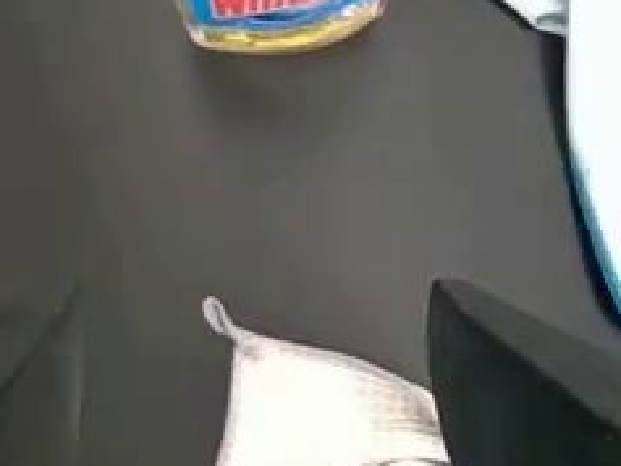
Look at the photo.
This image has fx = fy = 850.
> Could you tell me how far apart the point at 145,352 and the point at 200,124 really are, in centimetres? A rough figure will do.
It comes to 12 centimetres.
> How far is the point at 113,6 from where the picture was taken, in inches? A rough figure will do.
The camera is 17 inches from the point at 113,6.
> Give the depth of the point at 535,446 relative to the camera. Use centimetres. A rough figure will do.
The point at 535,446 sits about 9 centimetres away.
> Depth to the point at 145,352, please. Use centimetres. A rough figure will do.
I'd say 42 centimetres.
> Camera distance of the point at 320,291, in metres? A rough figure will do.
I'd say 0.43 metres.
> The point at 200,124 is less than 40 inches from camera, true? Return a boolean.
True
